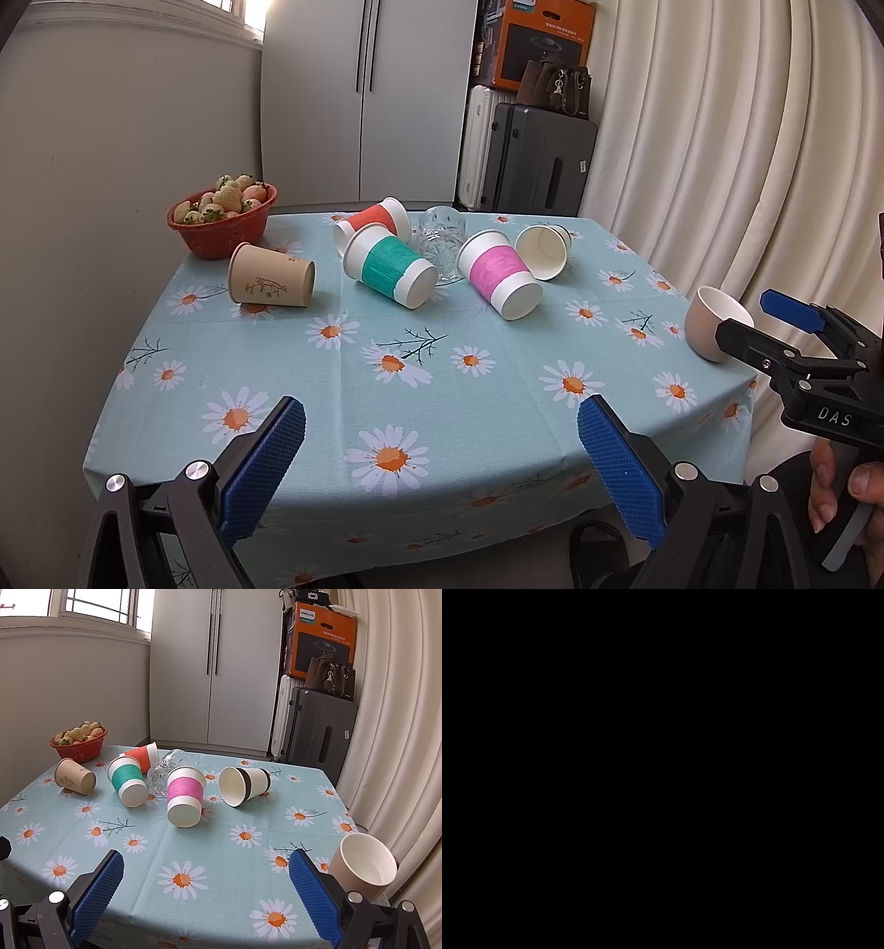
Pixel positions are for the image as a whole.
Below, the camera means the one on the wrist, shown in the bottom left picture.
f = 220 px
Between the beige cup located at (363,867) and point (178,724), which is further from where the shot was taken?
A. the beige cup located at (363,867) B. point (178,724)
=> B
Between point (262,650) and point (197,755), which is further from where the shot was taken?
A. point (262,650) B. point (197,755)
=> A
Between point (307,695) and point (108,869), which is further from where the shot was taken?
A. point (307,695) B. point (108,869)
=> A
